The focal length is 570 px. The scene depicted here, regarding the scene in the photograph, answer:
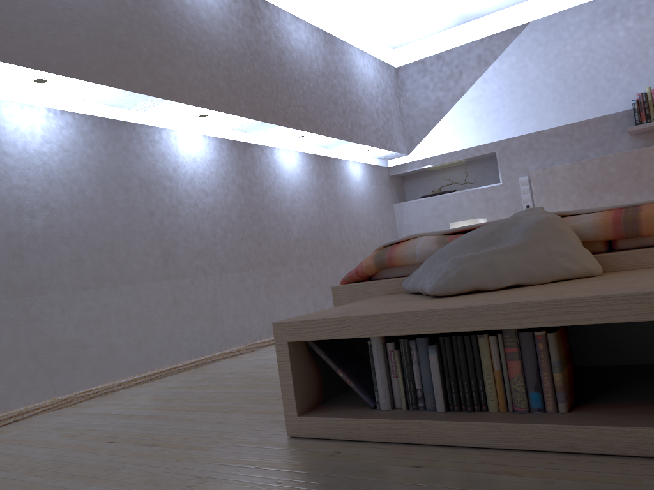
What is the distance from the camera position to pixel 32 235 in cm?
239

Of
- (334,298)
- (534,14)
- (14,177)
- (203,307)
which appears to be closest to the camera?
(334,298)

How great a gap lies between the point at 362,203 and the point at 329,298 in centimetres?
102

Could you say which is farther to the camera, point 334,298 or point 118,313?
point 118,313

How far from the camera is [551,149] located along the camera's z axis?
457cm

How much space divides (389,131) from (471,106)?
736 millimetres

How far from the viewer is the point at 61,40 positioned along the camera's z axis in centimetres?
238

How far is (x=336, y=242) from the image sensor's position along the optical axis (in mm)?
4394

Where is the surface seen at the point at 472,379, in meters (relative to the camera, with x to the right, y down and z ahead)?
(0.33, 0.31, 1.29)

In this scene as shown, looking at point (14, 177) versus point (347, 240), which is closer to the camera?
point (14, 177)

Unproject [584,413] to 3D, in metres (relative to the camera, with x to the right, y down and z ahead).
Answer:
(0.53, 0.35, 1.17)

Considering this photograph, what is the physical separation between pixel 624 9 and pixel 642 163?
3.88ft

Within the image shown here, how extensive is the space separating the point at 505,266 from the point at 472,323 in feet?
1.28

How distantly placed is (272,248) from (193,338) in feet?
2.96

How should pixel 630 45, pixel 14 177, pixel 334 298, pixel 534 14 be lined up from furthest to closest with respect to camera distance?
pixel 534 14 → pixel 630 45 → pixel 14 177 → pixel 334 298

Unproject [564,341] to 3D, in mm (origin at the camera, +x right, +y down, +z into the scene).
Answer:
(533, 217, 1268)

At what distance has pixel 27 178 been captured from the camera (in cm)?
240

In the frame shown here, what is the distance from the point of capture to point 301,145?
4182 mm

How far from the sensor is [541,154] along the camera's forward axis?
462 centimetres

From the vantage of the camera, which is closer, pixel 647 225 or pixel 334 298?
pixel 647 225

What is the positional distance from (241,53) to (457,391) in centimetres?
267

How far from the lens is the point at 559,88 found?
452cm

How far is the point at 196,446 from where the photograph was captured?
60.0 inches
